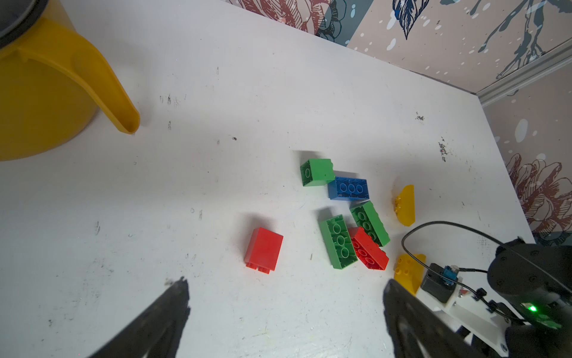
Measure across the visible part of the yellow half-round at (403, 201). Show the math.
Real size ≈ 6.2 cm
Edge pixels: (403, 188), (405, 225)
Size in the image = √((405 − 403)² + (225 − 188)²) = 37 px
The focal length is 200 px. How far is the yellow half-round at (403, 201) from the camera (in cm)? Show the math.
Distance = focal length × real size ÷ size in the image = 200 × 6.2 ÷ 37 = 33.5 cm
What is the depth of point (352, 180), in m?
0.330
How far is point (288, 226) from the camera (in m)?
0.284
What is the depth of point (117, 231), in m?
0.211
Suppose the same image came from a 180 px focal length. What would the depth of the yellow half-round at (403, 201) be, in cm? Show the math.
Distance = focal length × real size ÷ size in the image = 180 × 6.2 ÷ 37 = 30.2 cm
